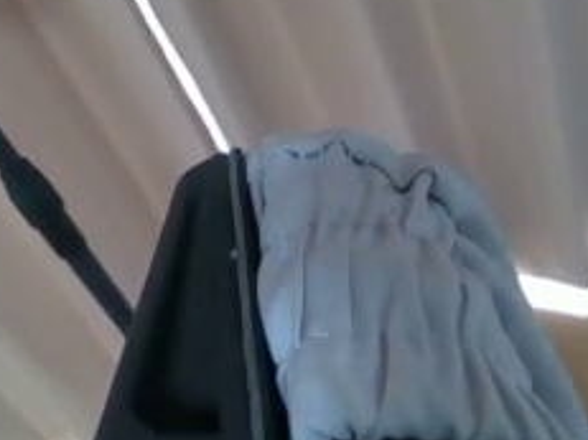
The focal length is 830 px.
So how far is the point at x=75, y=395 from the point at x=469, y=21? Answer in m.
0.774 m

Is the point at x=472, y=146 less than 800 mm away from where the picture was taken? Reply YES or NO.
NO

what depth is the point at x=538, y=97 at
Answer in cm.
102.8 cm

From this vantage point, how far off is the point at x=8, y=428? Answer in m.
1.245 m

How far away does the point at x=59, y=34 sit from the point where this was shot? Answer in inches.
32.2 in

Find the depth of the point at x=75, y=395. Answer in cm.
123.2 cm

